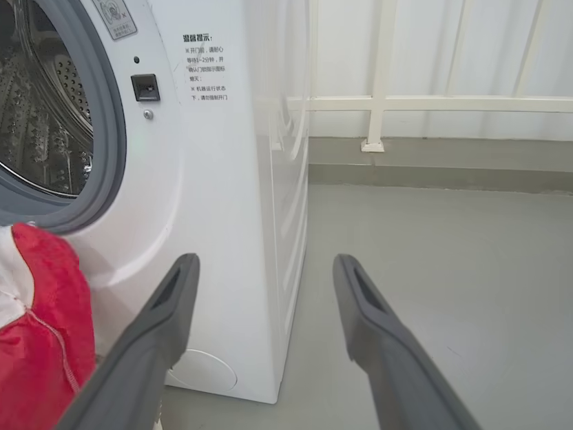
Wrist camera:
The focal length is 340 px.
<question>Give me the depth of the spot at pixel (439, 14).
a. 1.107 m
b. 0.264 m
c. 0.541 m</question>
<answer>a.</answer>
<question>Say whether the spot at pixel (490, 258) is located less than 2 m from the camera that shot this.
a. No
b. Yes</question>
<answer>b.</answer>
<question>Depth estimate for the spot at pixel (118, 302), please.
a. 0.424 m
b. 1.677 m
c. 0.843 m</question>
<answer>a.</answer>
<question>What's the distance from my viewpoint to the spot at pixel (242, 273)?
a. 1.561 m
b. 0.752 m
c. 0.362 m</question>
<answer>c.</answer>
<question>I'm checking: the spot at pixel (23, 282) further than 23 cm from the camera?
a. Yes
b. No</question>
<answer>a.</answer>
